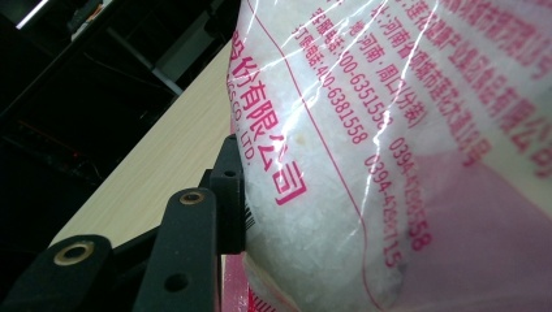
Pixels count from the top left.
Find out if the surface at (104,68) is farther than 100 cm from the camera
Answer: yes
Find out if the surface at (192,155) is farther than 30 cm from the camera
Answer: yes
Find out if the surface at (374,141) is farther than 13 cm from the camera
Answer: no
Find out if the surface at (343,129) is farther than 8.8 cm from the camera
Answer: no
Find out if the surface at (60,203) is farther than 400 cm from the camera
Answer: no
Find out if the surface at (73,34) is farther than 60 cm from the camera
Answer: yes
